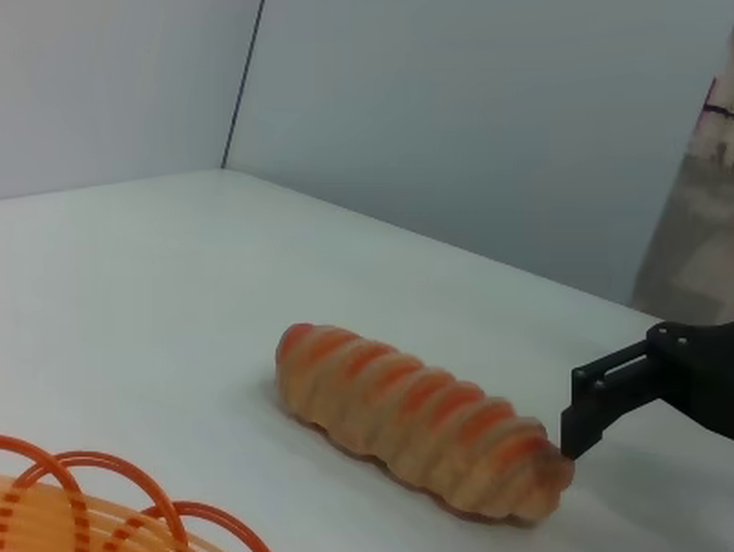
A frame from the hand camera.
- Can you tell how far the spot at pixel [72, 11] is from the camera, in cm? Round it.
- 67cm
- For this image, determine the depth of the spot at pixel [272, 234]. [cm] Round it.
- 76cm
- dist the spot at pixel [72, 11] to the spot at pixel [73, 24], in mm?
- 9mm
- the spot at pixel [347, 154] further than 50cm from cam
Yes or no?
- Yes
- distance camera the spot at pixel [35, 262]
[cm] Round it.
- 58cm
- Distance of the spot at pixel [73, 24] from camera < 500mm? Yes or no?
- No
